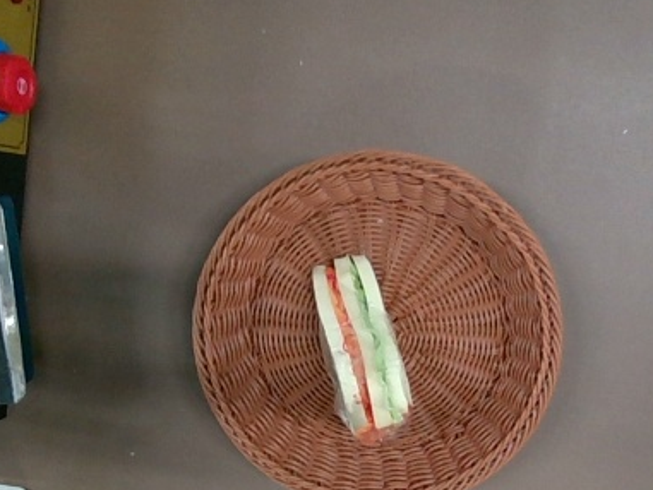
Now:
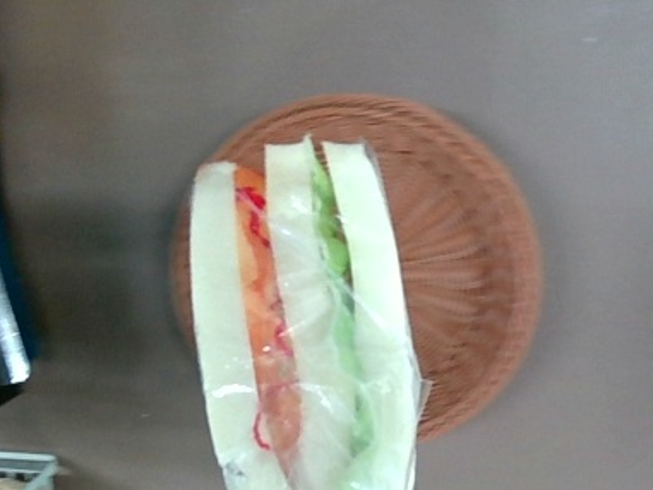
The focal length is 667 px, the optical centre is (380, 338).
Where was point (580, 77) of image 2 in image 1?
[613, 164]
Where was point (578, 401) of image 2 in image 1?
[581, 479]
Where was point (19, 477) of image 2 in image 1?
out of view
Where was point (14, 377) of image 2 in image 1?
[14, 397]
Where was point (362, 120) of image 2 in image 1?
[405, 179]
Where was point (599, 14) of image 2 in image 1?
[636, 108]
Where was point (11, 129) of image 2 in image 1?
[42, 145]
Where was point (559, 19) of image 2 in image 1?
[599, 108]
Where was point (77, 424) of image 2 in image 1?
[58, 456]
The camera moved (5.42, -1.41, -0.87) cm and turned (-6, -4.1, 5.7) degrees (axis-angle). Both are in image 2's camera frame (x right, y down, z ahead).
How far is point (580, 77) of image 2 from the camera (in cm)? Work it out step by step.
Match in image 1: (613, 164)
Lens distortion: small
Corrected for the turn = (613, 164) rotated by (6, 4.1, -5.7) degrees = (654, 54)
Disparity in x = 654 - 580 = 74 px
Pixels from centre = 654 - 380 = 274 px
Depth = (focal length * move right - pixels from centre * move ahead) / disparity = (667 * 5.42 - 274 * (-0.87)) / 74 = (3615.14 - (-238.38)) / 74 = 3853.52 / 74 = 52.1 cm
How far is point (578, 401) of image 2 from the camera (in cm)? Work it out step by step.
Match in image 1: (581, 479)
Lens distortion: small
Corrected for the turn = (581, 479) rotated by (6, 4.1, -5.7) degrees = (641, 387)
Disparity in x = 641 - 578 = 63 px
Pixels from centre = 641 - 380 = 261 px
Depth = (focal length * move right - pixels from centre * move ahead) / disparity = (667 * 5.42 - 261 * (-0.87)) / 63 = (3615.14 - (-227.07)) / 63 = 3842.21 / 63 = 61.0 cm
